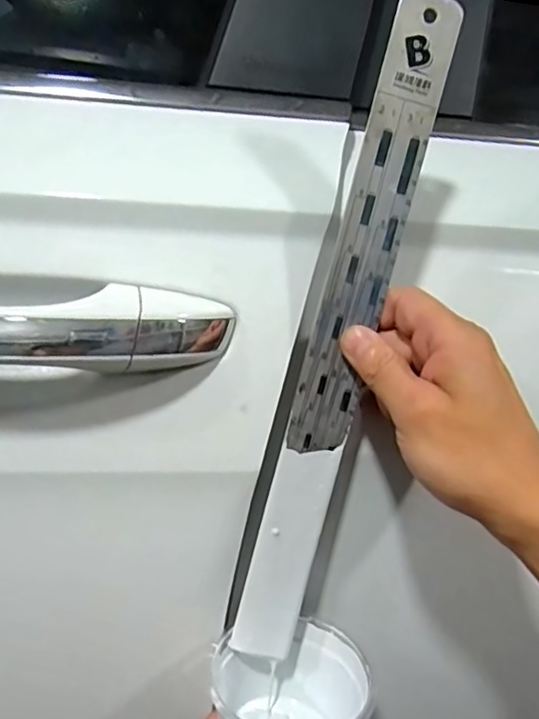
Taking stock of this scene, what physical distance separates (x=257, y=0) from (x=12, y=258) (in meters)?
0.213

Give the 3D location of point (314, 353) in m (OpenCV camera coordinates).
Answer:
(0.023, -0.003, 0.290)

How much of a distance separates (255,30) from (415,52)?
120 mm

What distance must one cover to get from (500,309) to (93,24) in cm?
156.5

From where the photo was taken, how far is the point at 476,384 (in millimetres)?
244

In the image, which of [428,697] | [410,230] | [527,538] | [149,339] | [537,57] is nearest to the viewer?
[527,538]

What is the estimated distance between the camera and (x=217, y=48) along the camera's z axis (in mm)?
337

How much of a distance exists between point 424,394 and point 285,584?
0.132 meters

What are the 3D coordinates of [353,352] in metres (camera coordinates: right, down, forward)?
(0.042, -0.004, 0.281)

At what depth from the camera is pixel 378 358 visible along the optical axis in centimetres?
27.3

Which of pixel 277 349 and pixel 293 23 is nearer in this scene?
pixel 277 349

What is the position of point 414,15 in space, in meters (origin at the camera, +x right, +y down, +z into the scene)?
(0.068, -0.163, 0.266)

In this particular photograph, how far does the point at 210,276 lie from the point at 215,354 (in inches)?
1.59

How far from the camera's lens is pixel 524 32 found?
1.503m

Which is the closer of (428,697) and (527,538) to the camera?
(527,538)

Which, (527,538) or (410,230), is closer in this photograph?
(527,538)

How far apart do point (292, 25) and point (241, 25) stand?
0.034 metres

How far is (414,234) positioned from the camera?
332 millimetres

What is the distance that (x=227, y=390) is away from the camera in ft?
0.962

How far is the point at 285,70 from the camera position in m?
0.351

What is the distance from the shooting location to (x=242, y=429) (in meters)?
0.295

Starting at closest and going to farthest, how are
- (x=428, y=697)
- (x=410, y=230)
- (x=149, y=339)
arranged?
1. (x=149, y=339)
2. (x=410, y=230)
3. (x=428, y=697)

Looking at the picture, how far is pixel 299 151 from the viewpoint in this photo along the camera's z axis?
12.58 inches
